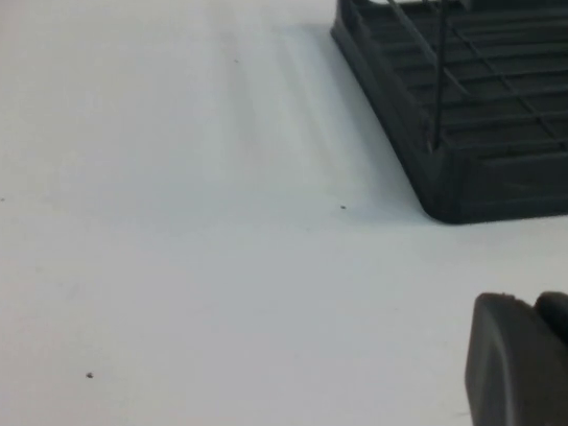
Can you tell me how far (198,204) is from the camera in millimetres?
413

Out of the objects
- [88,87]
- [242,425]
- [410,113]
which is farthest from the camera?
[88,87]

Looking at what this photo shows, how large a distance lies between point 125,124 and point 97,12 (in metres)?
0.29

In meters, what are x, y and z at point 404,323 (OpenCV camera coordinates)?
(0.061, 0.056, 0.320)

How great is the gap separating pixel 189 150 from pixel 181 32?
0.24 m

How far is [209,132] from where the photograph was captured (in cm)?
48.9

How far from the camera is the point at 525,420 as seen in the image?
70 mm

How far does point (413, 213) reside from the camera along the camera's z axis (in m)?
0.39

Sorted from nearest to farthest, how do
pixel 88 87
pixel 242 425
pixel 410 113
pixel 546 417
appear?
pixel 546 417 → pixel 242 425 → pixel 410 113 → pixel 88 87

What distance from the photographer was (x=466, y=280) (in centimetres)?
34.2

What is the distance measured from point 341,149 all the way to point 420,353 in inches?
7.53

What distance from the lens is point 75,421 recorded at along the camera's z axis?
0.28 meters

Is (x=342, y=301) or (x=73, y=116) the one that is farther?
(x=73, y=116)

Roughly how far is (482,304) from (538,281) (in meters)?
0.25

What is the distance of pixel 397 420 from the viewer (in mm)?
274

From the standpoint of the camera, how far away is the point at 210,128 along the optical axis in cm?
49.2

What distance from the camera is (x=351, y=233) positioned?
0.38 meters

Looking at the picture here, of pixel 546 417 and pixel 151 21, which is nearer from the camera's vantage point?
pixel 546 417

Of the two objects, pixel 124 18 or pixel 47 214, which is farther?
pixel 124 18

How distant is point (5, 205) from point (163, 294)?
15.2cm

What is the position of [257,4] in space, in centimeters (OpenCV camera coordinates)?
(-3.0, -23.7, 71.9)

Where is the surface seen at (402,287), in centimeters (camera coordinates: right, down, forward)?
(6.3, 4.0, 34.0)

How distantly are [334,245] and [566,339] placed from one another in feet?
0.91
